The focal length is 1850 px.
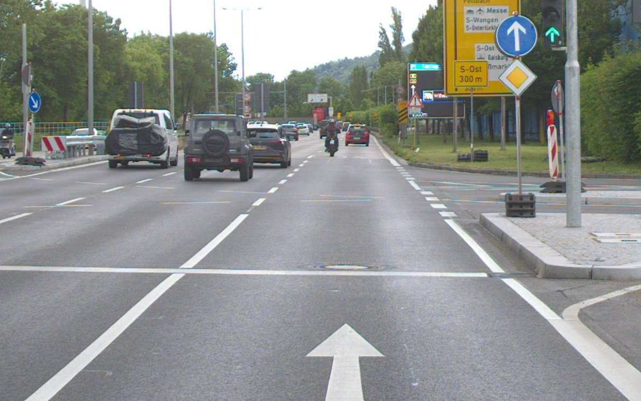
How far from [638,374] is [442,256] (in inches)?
391

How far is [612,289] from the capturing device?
17.2 metres

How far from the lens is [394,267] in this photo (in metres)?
20.1

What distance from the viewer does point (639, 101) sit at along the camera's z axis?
181ft

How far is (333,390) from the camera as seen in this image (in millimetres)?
10930

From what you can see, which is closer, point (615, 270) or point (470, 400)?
point (470, 400)

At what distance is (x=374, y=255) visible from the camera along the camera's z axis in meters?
21.5

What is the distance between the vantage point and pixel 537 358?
1223 cm

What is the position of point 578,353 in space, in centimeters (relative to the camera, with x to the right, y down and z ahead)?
(175, 103, 1251)

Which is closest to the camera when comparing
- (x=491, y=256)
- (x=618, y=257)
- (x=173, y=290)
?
(x=173, y=290)

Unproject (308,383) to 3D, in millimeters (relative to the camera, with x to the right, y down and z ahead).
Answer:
(-74, 1092, 11162)

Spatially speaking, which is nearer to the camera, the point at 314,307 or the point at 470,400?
the point at 470,400

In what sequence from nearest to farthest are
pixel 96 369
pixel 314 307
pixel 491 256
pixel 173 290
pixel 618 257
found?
pixel 96 369, pixel 314 307, pixel 173 290, pixel 618 257, pixel 491 256

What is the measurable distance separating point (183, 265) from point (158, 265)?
27 cm

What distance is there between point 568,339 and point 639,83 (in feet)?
140

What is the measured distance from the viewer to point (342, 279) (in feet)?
60.9

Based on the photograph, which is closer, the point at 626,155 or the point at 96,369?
the point at 96,369

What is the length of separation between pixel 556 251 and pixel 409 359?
831 cm

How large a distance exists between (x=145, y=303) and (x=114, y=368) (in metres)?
4.27

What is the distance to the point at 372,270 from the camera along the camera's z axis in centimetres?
1955

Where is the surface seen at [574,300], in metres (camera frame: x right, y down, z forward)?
(2.23, 0.87, 16.16)

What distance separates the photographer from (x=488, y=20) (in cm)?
7786

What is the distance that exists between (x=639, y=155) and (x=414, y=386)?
46.4 meters
